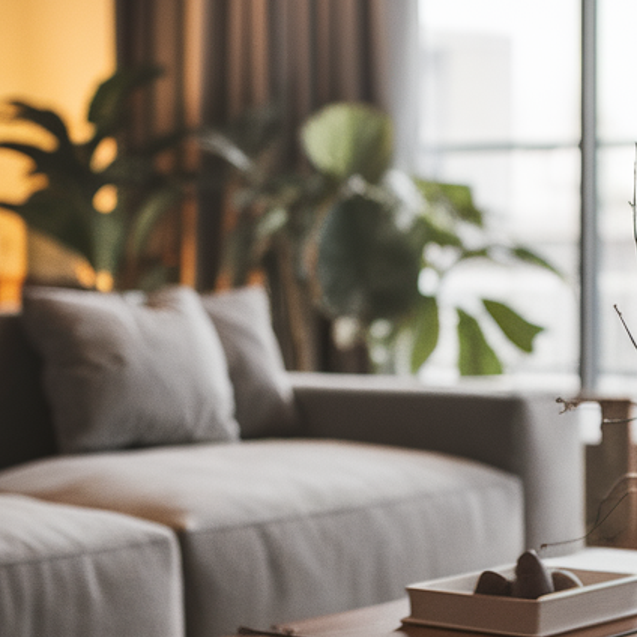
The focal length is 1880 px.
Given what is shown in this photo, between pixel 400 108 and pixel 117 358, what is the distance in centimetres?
211

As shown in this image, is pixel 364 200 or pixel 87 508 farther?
pixel 364 200

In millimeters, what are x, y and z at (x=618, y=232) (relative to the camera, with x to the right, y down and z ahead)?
(952, -276, 5937)

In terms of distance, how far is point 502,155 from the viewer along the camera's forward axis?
19.4 feet

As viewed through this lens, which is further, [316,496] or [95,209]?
[95,209]

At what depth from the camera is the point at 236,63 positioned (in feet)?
19.7

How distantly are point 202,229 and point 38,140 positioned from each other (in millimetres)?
747

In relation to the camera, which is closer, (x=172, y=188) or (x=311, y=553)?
(x=311, y=553)

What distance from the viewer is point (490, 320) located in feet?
19.1

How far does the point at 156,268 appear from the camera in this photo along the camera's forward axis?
5.91 meters

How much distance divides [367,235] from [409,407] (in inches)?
51.2

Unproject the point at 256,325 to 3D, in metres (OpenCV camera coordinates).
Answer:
(-0.14, 0.02, 4.29)

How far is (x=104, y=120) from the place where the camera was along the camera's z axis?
5.68 m

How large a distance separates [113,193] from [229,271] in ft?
2.47

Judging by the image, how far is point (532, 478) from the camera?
394cm

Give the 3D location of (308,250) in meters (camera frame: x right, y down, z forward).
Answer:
(-0.03, -0.20, 5.49)

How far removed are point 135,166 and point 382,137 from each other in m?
0.77

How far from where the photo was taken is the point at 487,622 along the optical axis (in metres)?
2.35

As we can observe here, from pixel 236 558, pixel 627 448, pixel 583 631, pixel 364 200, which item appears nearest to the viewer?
pixel 583 631

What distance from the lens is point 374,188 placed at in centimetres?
537

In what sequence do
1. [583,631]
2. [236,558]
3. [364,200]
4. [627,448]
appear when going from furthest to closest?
[364,200] → [627,448] → [236,558] → [583,631]

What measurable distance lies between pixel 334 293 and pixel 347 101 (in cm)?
82

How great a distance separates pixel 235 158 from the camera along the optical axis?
5467 millimetres
